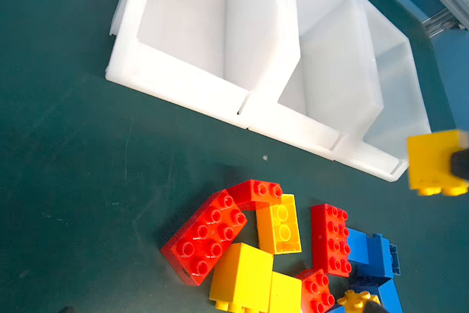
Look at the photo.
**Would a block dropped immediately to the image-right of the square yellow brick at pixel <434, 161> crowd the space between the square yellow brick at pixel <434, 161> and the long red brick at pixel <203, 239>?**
no

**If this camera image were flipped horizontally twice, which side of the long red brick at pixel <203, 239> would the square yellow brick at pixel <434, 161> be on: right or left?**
right

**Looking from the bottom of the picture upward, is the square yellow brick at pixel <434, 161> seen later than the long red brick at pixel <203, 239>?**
yes

